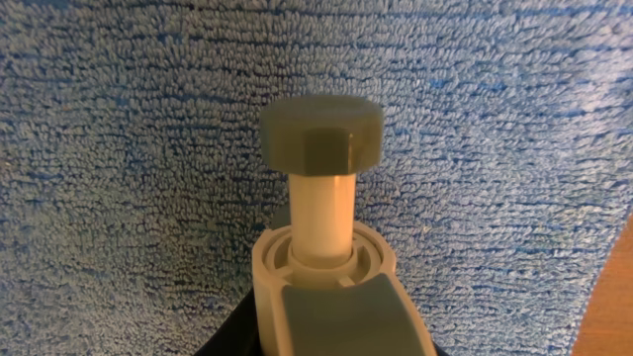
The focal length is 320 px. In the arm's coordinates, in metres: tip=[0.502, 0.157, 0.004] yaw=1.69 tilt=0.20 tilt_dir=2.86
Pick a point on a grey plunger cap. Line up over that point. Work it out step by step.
Grey plunger cap: at (321, 129)
Spot straight below the gripper: (310, 287)
Error right in the picture ≈ 0.002 m
Error up in the picture ≈ 0.054 m
Picture right, in the arm's axes = (cos(yaw), sin(yaw)) = (cos(1.69), sin(1.69)) = (-0.119, 0.993)
Picture up, in the arm's axes = (-sin(yaw), cos(yaw)) = (-0.993, -0.119)
Move = error right · picture right + error up · picture up = 0.002 · (-0.119, 0.993) + 0.054 · (-0.993, -0.119) = (-0.054, -0.004) m
Target = tip + move = (0.502, 0.157) + (-0.054, -0.004) = (0.448, 0.153) m
Length of the move = √((-0.054)² + (-0.004)²) = 0.054 m
Lined up before moving (within 0.02 m)? 0.054 ≥ 0.02, so no
